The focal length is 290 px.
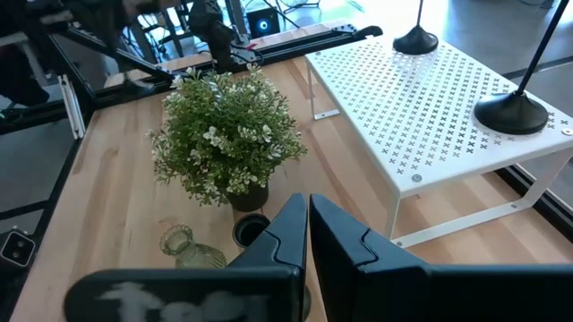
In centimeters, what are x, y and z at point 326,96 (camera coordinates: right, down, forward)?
(8.8, -14.5, 65.1)

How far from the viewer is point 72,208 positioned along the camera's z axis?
52.1 centimetres

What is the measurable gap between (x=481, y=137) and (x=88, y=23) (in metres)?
0.56

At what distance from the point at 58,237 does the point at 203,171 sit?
336mm

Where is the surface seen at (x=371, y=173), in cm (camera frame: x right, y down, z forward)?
(13.9, 2.1, 48.1)

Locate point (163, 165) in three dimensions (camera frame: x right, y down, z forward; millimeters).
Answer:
(-151, 6, 357)

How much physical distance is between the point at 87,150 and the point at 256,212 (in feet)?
1.45

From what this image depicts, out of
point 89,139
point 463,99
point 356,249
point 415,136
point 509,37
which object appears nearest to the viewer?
point 356,249

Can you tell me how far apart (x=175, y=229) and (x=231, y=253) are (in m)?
0.10

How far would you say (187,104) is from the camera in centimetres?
32.9

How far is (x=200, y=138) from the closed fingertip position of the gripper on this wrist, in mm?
237

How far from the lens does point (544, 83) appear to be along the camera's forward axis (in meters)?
1.88

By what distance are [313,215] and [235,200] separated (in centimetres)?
36.0

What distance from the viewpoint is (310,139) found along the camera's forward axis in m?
0.56

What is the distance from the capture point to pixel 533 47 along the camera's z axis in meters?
2.17

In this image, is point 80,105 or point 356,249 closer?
point 356,249

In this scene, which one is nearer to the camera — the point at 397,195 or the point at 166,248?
the point at 397,195

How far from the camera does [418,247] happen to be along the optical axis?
15.09 inches

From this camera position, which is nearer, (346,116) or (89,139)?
(346,116)

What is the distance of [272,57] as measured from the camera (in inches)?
31.19

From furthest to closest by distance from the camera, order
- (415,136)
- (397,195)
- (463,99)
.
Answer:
(463,99) → (415,136) → (397,195)

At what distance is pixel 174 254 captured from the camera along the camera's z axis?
0.34 m

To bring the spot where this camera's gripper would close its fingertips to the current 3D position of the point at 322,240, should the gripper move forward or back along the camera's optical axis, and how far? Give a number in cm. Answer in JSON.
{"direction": "back", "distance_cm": 2.3}

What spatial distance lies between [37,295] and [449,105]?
0.62 m

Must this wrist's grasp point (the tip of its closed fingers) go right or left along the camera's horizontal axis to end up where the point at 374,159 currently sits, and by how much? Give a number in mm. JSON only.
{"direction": "right", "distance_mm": 87}

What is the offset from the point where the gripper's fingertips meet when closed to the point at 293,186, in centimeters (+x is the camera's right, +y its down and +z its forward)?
(0.0, 2.3, 37.7)

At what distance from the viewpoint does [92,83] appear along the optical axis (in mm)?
771
